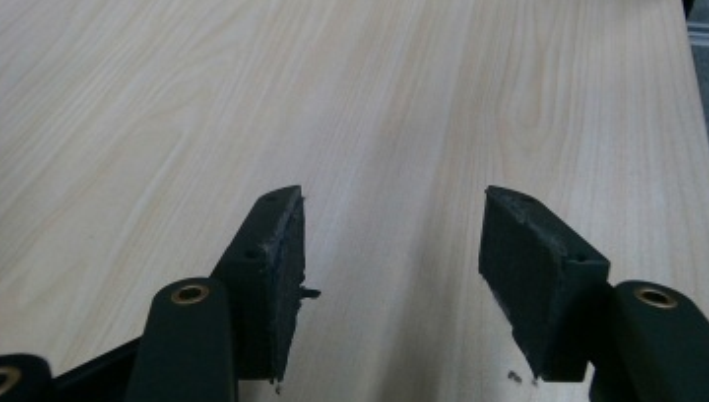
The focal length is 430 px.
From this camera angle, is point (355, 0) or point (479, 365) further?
point (355, 0)

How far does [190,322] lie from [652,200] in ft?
0.575

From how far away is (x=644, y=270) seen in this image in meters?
0.151

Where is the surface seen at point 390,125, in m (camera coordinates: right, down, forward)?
(0.017, -0.035, 0.199)

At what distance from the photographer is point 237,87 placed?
22.4 cm

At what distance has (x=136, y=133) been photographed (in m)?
0.214

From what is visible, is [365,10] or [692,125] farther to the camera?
[365,10]

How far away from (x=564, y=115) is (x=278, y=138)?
13.2 cm

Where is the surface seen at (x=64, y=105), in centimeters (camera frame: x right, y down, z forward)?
(-15.9, -5.2, 23.2)

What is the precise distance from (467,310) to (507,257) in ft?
0.209

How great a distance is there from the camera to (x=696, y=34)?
1.346m

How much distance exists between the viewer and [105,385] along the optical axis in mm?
65

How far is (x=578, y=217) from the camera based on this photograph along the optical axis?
0.539 ft

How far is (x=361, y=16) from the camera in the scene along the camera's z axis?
0.246m

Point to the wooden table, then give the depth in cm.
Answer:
[410, 75], 21.6 cm

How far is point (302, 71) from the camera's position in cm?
22.6

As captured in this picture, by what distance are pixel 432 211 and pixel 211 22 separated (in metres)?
0.186

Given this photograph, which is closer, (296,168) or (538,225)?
(538,225)
